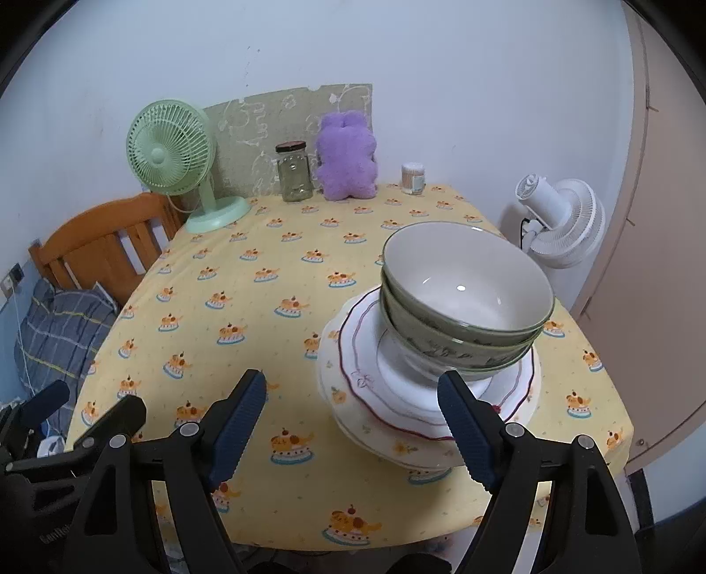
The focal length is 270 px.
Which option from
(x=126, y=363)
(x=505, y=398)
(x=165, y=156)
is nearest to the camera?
(x=505, y=398)

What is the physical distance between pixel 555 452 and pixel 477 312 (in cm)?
15.8

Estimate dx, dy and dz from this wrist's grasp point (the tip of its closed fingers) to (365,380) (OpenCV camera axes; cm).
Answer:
(1.0, 2.5, 8.1)

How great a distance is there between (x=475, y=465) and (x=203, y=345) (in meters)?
0.321

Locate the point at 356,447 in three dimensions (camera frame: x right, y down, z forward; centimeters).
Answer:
(0.4, 12.3, 20.9)

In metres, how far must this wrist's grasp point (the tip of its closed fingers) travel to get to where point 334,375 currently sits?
0.094

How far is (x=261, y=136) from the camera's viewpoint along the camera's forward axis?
0.569 m

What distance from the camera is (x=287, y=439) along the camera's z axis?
21.6 centimetres

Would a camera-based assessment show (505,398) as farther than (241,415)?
Yes

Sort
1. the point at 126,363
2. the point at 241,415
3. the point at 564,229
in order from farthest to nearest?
1. the point at 564,229
2. the point at 126,363
3. the point at 241,415

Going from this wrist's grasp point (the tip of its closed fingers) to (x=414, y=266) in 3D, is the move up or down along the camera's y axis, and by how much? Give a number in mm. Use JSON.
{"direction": "up", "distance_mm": 64}

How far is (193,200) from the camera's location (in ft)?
2.141

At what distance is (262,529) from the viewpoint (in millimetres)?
151

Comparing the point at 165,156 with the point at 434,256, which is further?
the point at 165,156

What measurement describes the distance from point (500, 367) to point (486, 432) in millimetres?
94

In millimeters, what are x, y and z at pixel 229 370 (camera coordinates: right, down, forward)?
(-135, 75, 274)

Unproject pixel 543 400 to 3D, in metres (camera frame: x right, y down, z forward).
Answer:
(0.201, 0.102, 0.218)

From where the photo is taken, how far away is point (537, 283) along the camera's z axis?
0.170 metres

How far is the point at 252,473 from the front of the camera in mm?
189

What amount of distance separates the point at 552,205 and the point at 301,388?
0.731 metres

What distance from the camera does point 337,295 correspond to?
14.04 inches

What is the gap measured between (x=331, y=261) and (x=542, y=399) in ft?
1.136

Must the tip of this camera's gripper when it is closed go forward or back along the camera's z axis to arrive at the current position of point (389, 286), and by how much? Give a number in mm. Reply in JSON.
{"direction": "forward", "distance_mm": 37}

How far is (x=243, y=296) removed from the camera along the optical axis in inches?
14.43

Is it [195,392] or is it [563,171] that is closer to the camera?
[195,392]

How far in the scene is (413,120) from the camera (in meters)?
0.574

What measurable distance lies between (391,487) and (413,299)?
0.153 m
